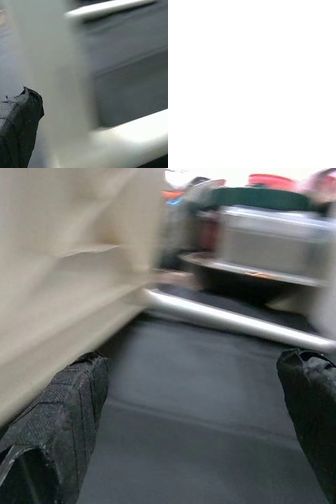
- Which sits further from the lens, the point at x=152, y=71 or the point at x=135, y=146?
- The point at x=152, y=71.
- The point at x=95, y=71 is how far from the camera? Round it.
- 40 centimeters.
- Camera-to-point at x=151, y=75 range? Round it.
- 34 centimeters.
- depth of the joint @ x=85, y=162
Round it.
- 18 centimeters.
- Give me the range from the camera to the point at x=152, y=153. Round it.
- 19 centimeters.
- i need the depth for the point at x=8, y=148
Round it.
- 7 centimeters.
- At what distance from the camera does the point at x=155, y=78 appear? Round it.
- 33 centimeters.
- Could you tell me how far apart the joint @ x=85, y=162 and the point at x=152, y=71 really are? Round it.
- 22 centimeters.
